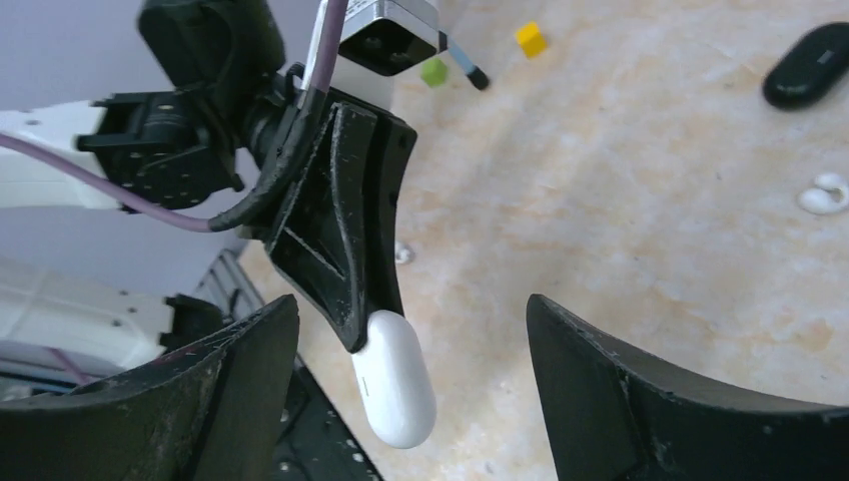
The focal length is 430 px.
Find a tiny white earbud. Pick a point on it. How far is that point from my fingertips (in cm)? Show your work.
Where the fingertips would meet: pixel (413, 303), depth ≈ 14.9 cm
Tiny white earbud: pixel (823, 199), depth ≈ 26.8 cm
Forward = object depth - fingertip depth = 26.8 - 14.9 = 11.9 cm
Right of the fingertips ≈ 25.4 cm
Down from the fingertips ≈ -4.8 cm
Total distance = sqrt(forward^2 + right^2 + down^2) = sqrt(11.9^2 + 25.4^2 + (-4.8)^2) = 28.5 cm
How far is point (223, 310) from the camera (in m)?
0.68
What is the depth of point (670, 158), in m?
0.35
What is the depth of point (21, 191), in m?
0.27
